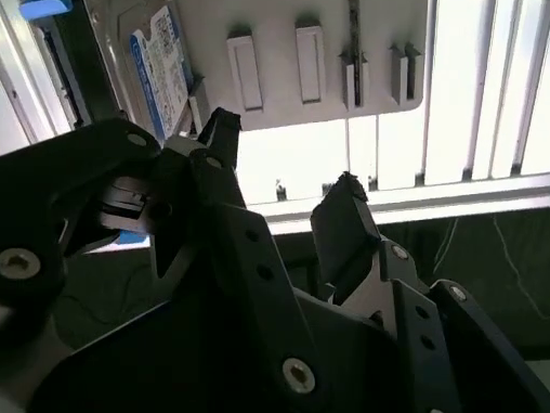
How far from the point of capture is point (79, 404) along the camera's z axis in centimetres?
5.6

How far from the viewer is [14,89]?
0.326m

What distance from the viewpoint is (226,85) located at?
315 millimetres

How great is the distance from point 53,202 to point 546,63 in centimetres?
35.9

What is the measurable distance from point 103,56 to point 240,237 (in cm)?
11.6

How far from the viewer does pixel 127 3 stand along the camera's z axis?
0.615 ft

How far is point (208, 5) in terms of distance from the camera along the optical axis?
0.284 metres

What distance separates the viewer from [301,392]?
62 mm

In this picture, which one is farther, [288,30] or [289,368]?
[288,30]

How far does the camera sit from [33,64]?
31.3 centimetres

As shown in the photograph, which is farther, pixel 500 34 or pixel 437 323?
pixel 500 34

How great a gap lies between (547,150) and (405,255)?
1.011 feet

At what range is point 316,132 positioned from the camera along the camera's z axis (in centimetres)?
35.0

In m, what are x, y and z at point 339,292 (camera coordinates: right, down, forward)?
(0.019, 0.025, 0.127)

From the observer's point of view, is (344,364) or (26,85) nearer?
(344,364)

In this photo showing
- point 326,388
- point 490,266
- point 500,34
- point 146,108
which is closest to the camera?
point 326,388

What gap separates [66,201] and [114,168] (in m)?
0.014

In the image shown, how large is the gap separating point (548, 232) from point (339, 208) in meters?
1.579

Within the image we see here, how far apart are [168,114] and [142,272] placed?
1.387m

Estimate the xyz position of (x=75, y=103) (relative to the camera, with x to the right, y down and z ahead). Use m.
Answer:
(-0.082, -0.042, 0.171)

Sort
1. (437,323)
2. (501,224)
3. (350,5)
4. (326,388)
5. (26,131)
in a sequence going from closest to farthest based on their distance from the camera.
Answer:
(326,388), (437,323), (350,5), (26,131), (501,224)

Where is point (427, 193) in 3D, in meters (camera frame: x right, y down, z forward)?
(0.134, -0.012, 0.384)

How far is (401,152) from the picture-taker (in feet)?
1.186
